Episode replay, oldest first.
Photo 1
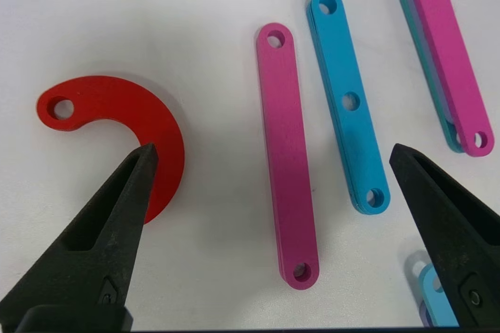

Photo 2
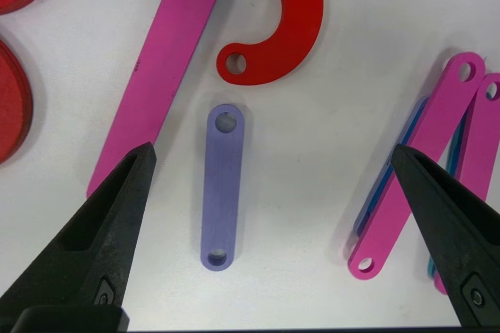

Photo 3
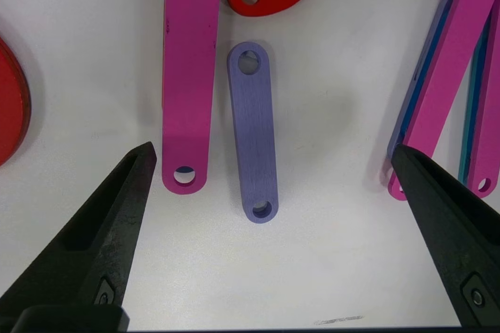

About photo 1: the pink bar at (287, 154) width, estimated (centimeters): 2.0
